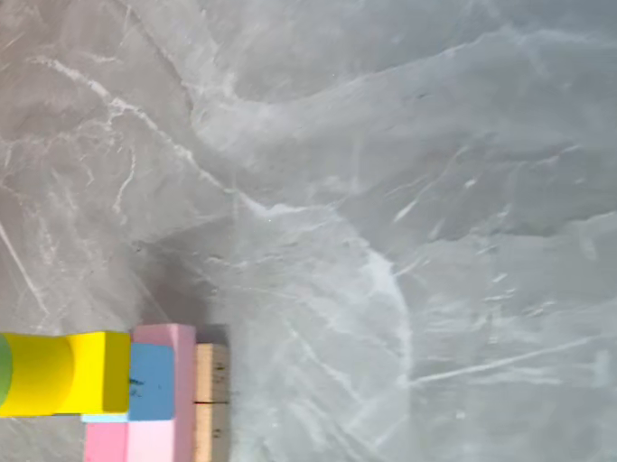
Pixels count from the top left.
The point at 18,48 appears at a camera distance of 0.467 m.
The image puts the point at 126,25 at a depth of 0.395 m.
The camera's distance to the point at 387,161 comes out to 0.278 m.
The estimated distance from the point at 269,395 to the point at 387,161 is 0.113 m.
